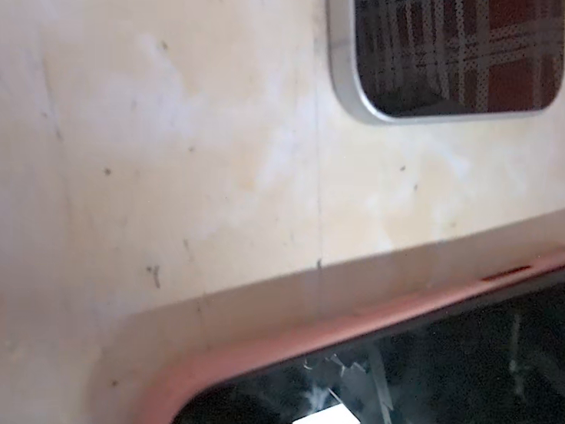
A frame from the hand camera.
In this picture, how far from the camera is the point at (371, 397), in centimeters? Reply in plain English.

Around 10.4 cm.

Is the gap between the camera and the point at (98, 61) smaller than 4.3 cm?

No.

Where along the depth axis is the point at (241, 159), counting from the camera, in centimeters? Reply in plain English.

That's 10.1 cm.

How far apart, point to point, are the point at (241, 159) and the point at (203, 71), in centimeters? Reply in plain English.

They're about 1.7 cm apart.

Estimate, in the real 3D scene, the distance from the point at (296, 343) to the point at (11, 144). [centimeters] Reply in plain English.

I get 5.9 cm.

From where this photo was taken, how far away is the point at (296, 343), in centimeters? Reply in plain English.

I'd estimate 9.9 cm.

